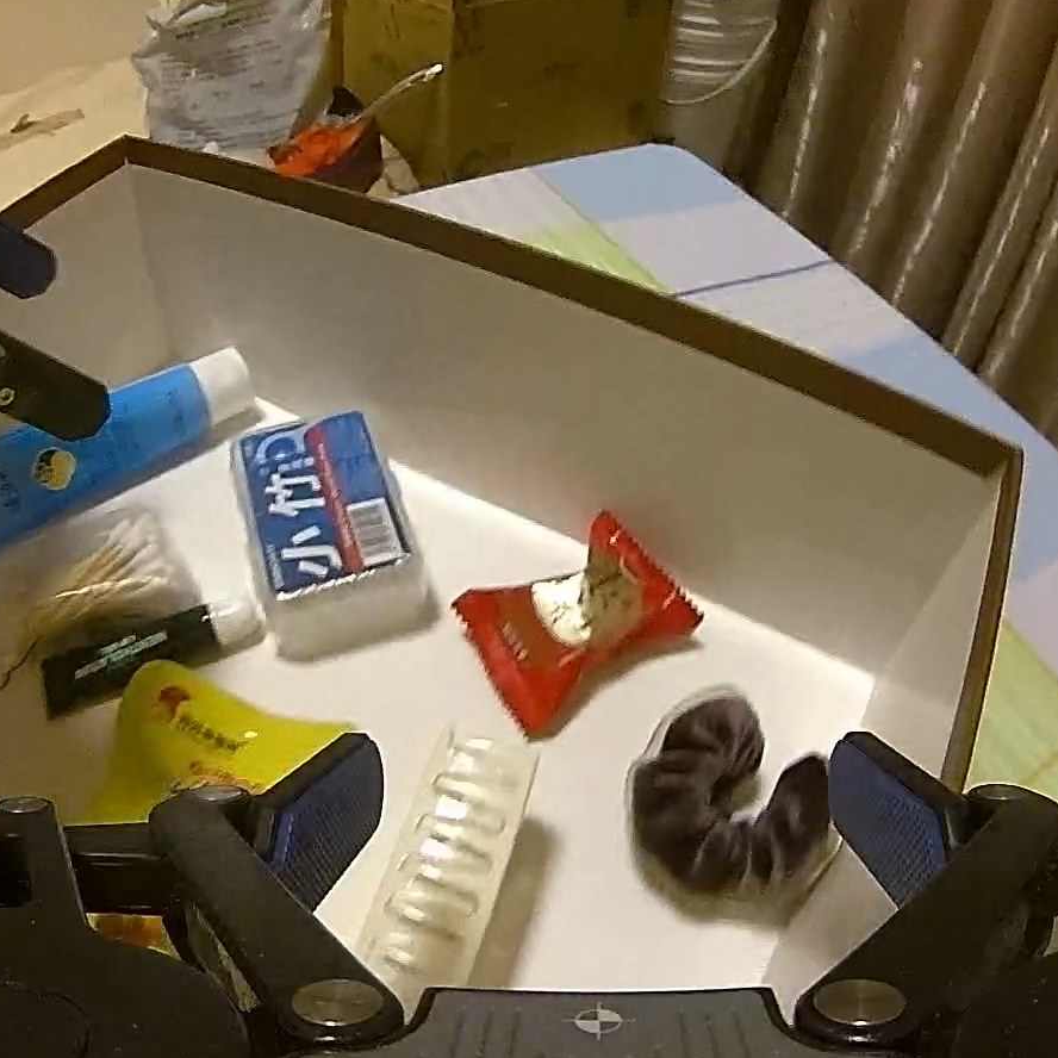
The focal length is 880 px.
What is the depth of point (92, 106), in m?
1.147
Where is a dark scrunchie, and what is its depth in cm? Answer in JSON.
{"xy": [708, 753], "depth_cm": 23.6}
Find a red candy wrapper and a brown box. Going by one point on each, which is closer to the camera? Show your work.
Red candy wrapper: pixel (536, 635), depth ≈ 27.4 cm
Brown box: pixel (549, 23), depth ≈ 98.2 cm
Comparison: 27.4 < 98.2
Closer: red candy wrapper
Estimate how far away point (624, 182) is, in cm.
51.1
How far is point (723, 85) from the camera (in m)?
1.252
